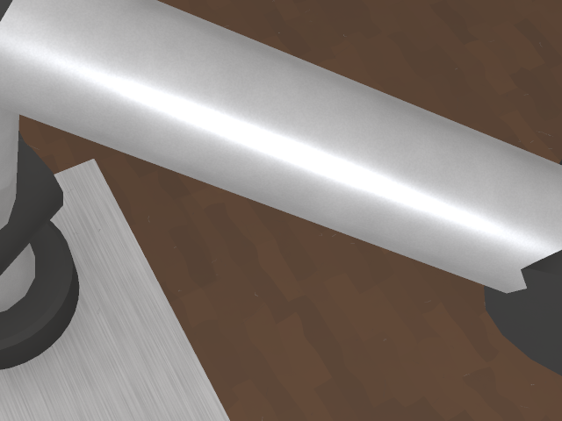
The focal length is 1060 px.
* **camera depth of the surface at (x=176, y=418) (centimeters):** 64
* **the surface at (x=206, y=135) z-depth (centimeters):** 40
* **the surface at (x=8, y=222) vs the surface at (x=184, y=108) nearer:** surface at (x=184, y=108)
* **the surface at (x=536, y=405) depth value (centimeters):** 146
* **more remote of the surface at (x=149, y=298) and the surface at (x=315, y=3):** surface at (x=315, y=3)
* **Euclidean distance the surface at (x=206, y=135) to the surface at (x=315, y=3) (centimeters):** 148
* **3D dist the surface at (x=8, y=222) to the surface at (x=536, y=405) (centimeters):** 105
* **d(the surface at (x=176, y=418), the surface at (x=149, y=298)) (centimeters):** 8
